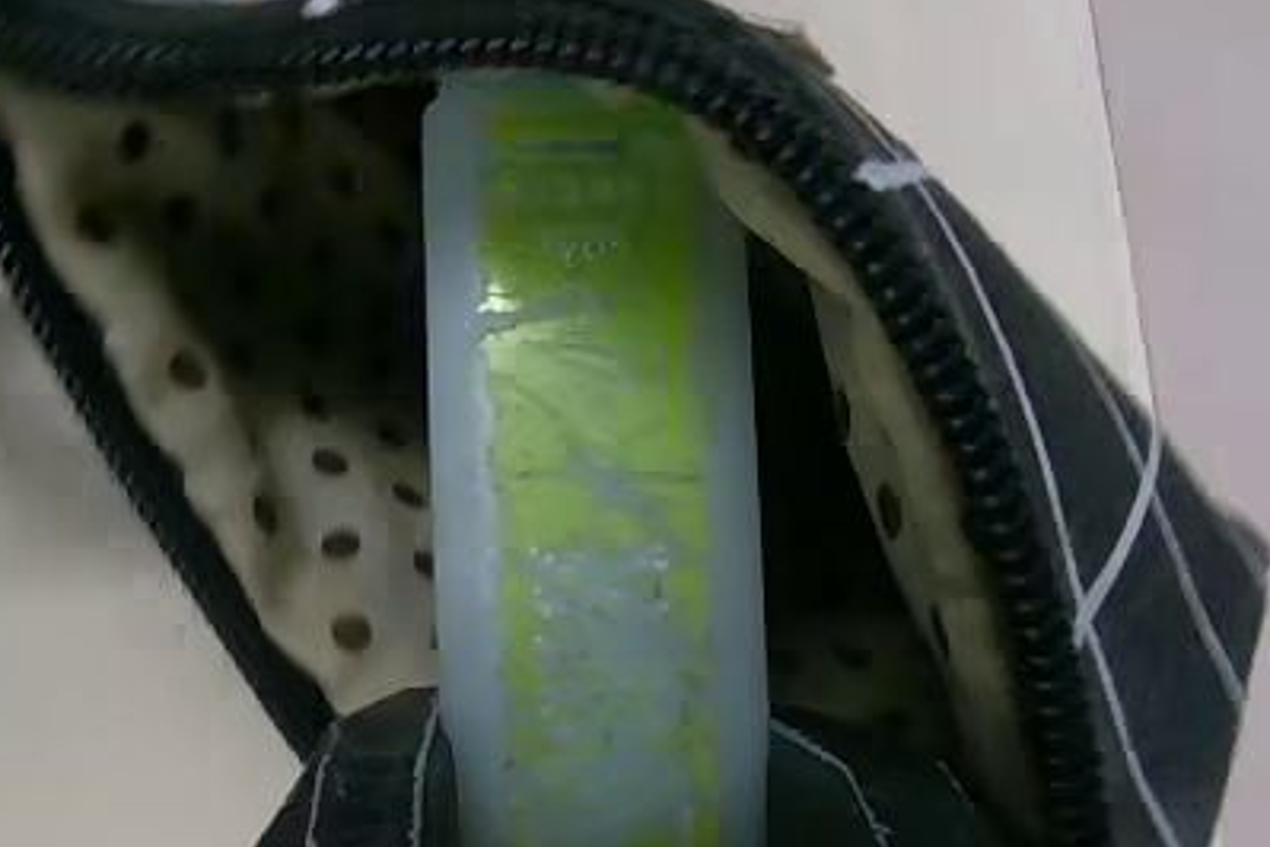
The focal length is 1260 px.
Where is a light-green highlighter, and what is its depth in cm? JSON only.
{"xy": [596, 660], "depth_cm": 8.7}
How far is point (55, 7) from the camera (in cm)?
8.6
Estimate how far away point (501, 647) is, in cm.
8.7
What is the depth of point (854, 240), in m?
0.070
